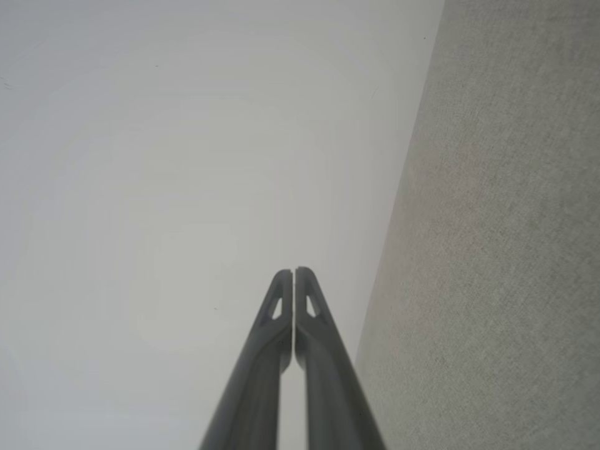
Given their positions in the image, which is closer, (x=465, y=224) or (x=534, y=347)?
(x=534, y=347)

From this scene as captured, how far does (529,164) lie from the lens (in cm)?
17.5

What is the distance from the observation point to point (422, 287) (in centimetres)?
30.4

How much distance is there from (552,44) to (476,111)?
0.069 meters

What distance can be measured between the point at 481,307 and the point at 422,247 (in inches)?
4.03

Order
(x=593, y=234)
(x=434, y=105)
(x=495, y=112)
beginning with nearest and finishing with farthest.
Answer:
(x=593, y=234) → (x=495, y=112) → (x=434, y=105)

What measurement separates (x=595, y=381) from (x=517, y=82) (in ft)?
0.539

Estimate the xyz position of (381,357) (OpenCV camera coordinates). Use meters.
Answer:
(0.115, 0.185, 0.435)

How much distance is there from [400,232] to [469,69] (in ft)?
0.614

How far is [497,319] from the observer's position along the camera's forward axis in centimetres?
19.6

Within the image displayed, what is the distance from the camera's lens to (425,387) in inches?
11.49

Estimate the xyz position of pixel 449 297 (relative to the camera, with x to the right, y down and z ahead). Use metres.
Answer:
(0.122, 0.059, 0.254)

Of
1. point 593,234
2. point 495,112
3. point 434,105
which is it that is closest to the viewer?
point 593,234

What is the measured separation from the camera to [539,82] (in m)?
0.170

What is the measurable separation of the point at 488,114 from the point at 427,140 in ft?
0.340

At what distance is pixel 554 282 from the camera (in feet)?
0.514

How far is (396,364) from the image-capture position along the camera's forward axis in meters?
0.372

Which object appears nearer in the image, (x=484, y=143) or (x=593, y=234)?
(x=593, y=234)

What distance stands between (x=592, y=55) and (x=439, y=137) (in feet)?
0.499

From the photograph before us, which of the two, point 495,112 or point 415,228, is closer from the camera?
point 495,112

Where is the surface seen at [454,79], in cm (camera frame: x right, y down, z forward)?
(13.4, -12.6, 26.7)

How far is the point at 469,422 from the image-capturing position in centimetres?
22.2

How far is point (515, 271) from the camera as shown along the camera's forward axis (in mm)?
184
